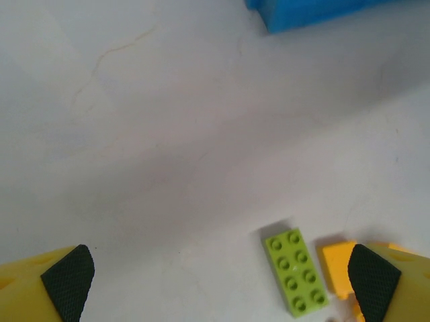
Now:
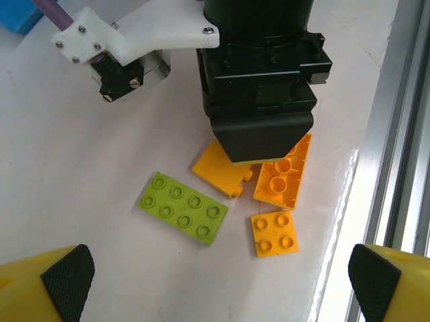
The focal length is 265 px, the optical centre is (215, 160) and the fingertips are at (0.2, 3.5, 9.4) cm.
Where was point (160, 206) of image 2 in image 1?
[282, 256]
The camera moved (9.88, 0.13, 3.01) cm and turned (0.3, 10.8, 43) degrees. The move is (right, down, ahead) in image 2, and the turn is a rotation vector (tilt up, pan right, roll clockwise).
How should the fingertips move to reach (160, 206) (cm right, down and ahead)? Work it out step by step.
In image 1: (282, 256)
Lens distortion: small
Corrected for the turn = (282, 256) rotated by (-0.3, -10.8, -43) degrees = (280, 202)
Parallax in x = 280 - 160 = 120 px
Pixels from centre = 280 - 215 = 65 px
Depth = (focal length * move right - pixels from centre * move ahead) / parallax = (265 * 9.88 - 65 * 3.01) / 120 = (2618.2 - 195.65) / 120 = 2422.55 / 120 = 20.2 cm
Right of the camera = (x - centre x) * depth / focal length = (160 - 215) * 20.2 / 265 = -4.2 cm
Down from the camera = (y - centre y) * depth / focal length = (206 - 160) * 20.2 / 265 = 3.5 cm
Offset = (right, down, depth) - fingertips = (-4.2, 3.5, 20.2) - (0.2, 3.5, 9.4) = (-4.4, 0.0, 10.8) cm
If I closed now, would that point be between the fingertips? no
